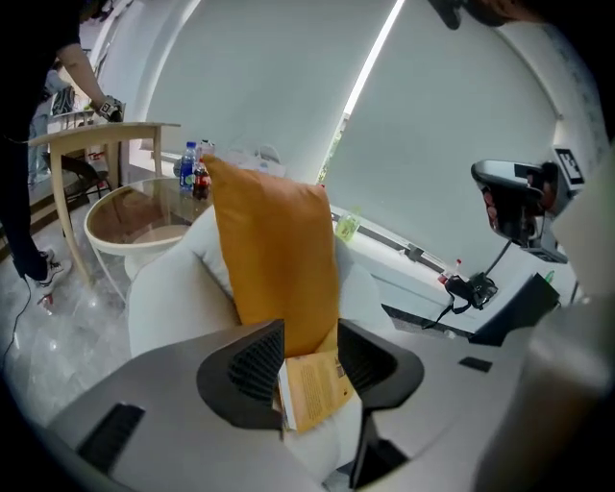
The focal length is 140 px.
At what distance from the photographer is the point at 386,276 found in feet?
2.424

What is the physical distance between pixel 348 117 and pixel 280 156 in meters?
0.435

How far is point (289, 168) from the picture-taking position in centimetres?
80.9

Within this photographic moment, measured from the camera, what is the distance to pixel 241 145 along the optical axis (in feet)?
2.479

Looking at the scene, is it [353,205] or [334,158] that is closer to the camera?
[334,158]

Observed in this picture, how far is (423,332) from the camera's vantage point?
836 mm

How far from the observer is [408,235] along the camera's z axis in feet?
2.666

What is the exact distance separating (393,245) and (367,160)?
0.589 metres

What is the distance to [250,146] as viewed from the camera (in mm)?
756

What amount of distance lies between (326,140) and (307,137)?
0.108 metres

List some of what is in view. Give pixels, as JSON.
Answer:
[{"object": "book", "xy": [312, 384]}]

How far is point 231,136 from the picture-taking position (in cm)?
73.0

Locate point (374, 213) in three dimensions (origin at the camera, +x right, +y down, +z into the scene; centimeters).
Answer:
(37.8, -18.3, 79.8)

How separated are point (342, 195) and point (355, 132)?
0.352 m

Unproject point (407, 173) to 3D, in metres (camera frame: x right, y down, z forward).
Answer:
(0.550, -0.401, 0.674)

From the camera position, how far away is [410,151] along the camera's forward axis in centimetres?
61.2

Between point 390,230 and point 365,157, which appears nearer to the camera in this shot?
point 365,157
